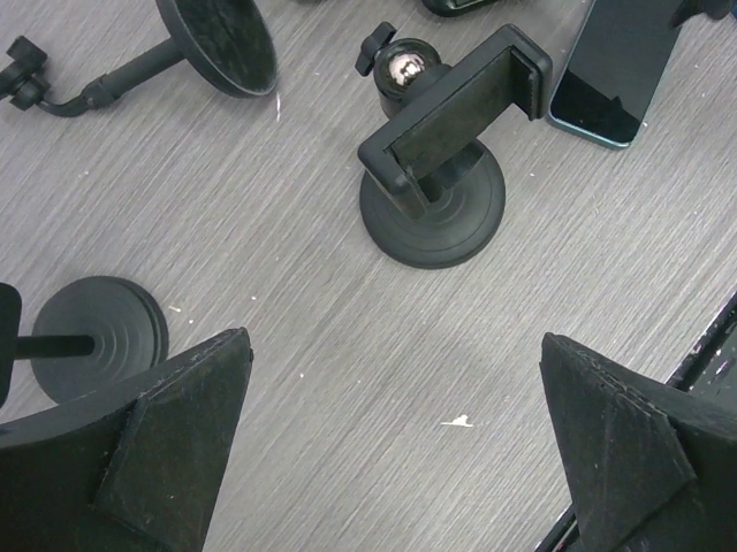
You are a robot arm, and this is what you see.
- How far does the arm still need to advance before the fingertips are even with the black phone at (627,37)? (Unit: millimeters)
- 310mm from the fingertips.
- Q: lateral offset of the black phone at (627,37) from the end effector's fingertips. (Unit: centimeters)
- Estimate: 18.0cm right.
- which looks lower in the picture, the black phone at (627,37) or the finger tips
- In the picture, the finger tips appear lower than the black phone at (627,37).
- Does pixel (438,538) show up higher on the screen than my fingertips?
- No.
